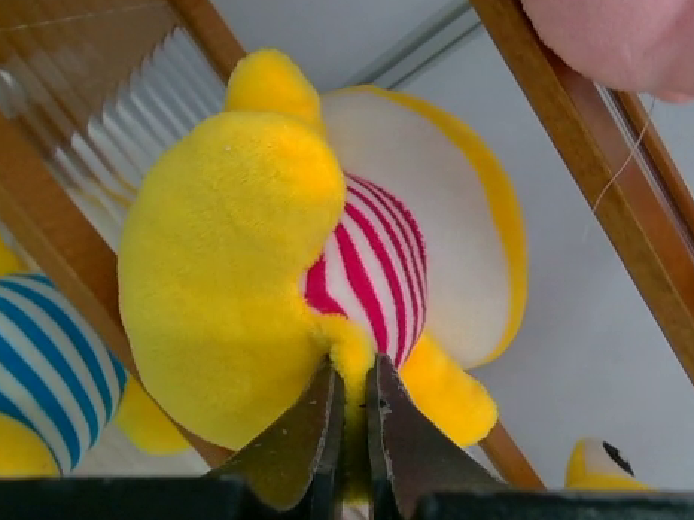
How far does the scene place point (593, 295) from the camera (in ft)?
1.615

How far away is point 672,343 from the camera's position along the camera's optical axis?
146mm

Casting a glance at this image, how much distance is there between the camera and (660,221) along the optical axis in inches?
5.69

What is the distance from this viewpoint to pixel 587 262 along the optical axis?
0.495 meters

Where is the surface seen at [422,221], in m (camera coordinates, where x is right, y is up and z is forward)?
(0.023, 0.011, 0.174)

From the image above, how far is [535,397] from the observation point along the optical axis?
0.525 metres

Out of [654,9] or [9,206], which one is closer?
[654,9]

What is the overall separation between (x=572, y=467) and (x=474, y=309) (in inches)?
7.08

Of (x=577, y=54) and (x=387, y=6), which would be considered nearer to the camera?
(x=577, y=54)

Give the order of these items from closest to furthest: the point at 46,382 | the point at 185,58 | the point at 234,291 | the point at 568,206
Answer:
the point at 234,291, the point at 46,382, the point at 185,58, the point at 568,206

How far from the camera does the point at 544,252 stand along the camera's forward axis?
1.705ft

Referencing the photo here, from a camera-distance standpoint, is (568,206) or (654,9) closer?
(654,9)

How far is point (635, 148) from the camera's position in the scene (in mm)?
144

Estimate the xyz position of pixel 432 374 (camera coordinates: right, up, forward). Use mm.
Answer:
(25, -34, 169)

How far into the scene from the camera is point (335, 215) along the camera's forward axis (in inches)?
5.26

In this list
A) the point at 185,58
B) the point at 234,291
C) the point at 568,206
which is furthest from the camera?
the point at 568,206

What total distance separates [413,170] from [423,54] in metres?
0.448

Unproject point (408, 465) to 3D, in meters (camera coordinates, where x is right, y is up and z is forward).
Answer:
(0.008, -0.028, 0.078)

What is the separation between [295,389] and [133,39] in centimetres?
17.5

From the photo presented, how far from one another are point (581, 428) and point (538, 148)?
25.3cm

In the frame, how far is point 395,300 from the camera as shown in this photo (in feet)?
0.491

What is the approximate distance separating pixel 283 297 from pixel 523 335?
442 millimetres
